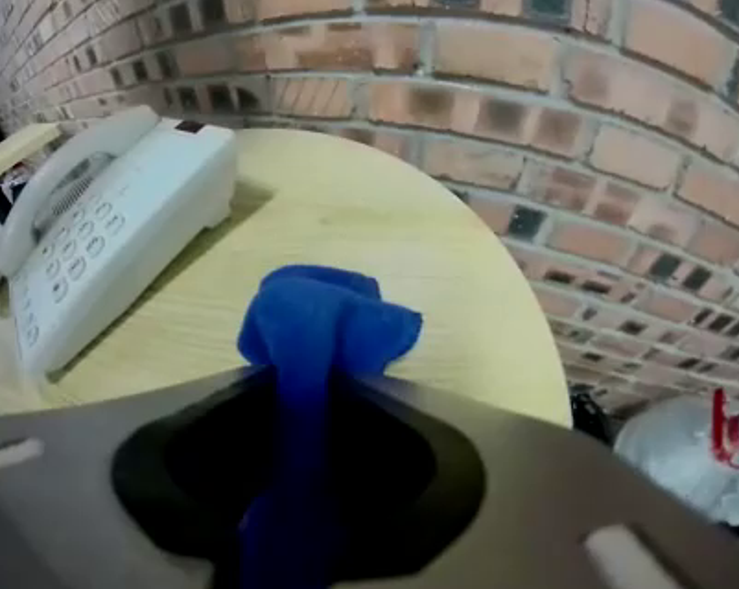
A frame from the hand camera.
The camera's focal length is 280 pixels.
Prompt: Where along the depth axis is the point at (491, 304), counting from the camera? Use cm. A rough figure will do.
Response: approx. 17 cm

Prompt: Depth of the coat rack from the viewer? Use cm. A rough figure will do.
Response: I can't answer that: there isn't a coat rack in the photo.

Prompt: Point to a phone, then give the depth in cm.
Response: (100, 229), 13 cm

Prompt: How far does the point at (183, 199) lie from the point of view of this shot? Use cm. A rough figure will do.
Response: approx. 14 cm

